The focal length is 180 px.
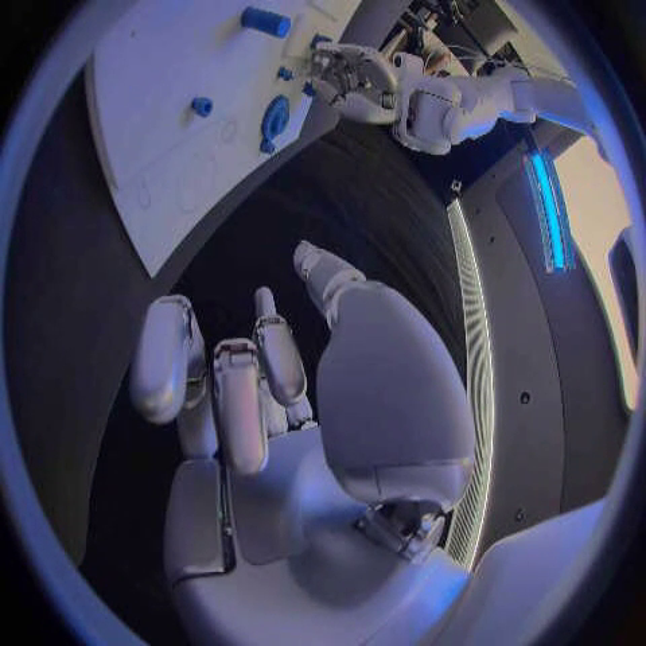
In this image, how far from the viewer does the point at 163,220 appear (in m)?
0.14

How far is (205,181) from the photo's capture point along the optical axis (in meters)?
0.17

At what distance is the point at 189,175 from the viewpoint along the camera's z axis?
13.9cm
